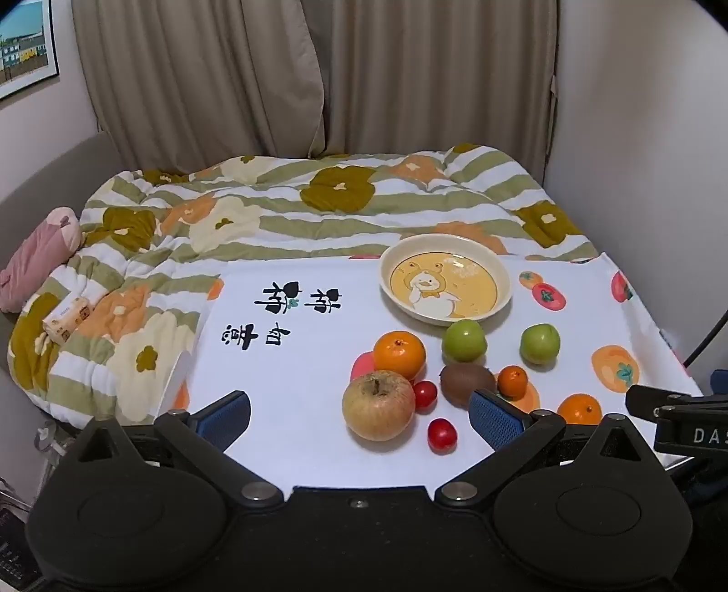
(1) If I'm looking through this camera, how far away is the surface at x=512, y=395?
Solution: 35.6 centimeters
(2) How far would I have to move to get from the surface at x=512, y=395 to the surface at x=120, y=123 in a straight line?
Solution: 188.4 centimeters
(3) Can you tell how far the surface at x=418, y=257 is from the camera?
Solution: 54.3 centimeters
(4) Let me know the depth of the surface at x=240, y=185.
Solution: 124.8 centimeters
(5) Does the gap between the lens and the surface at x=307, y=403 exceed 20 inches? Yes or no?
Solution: no
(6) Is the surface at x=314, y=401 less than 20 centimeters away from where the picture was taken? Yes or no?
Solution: no
